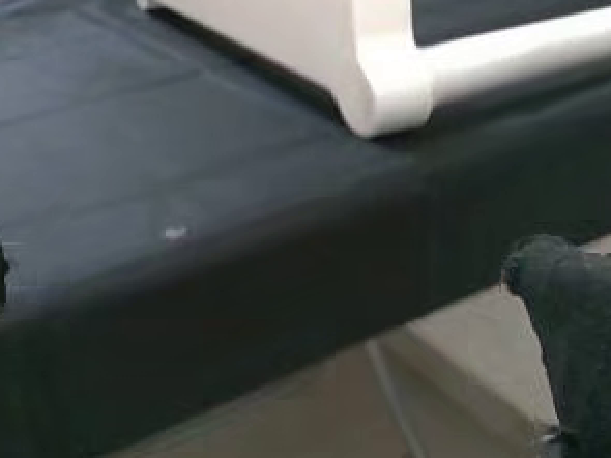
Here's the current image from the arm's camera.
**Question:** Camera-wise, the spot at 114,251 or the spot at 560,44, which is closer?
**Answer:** The spot at 114,251.

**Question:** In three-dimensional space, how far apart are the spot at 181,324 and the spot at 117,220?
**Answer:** 75 mm.

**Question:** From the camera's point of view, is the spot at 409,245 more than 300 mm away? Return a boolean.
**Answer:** True

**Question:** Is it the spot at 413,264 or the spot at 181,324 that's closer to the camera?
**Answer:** The spot at 181,324.

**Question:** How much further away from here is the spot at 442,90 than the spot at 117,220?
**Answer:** 65 mm.

